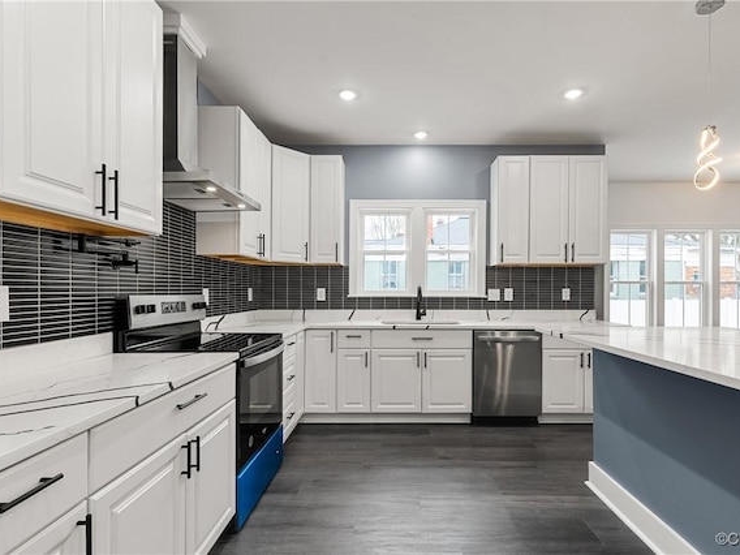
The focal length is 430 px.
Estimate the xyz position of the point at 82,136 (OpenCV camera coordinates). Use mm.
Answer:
(-934, -460, 1415)

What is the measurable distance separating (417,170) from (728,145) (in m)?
3.12

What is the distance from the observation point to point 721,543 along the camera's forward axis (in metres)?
1.56

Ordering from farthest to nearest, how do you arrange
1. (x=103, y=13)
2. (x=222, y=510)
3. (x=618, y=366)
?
(x=618, y=366), (x=222, y=510), (x=103, y=13)

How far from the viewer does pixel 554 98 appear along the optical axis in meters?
3.14

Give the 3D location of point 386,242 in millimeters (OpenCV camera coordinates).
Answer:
(167, -347, 4294)

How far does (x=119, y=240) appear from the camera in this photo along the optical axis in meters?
2.11

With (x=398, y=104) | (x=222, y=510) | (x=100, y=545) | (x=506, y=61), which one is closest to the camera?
(x=100, y=545)

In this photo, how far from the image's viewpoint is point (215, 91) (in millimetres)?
3125

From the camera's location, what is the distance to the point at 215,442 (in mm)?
1797

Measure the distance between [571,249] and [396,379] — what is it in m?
1.98

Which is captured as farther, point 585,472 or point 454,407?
point 454,407

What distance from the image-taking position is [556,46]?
244 centimetres

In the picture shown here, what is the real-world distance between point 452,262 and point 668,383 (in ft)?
8.34

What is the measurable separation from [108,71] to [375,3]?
4.22ft

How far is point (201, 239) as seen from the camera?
2.98 m

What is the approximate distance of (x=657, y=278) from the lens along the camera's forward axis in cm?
569

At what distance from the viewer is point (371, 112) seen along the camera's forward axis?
343cm

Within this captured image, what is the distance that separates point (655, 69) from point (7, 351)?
367 centimetres

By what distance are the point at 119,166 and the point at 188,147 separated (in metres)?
0.84

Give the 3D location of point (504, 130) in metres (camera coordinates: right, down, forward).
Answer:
(1.22, -1.32, 3.82)

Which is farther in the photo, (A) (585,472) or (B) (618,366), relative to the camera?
(A) (585,472)

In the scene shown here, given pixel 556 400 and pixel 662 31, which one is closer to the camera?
pixel 662 31
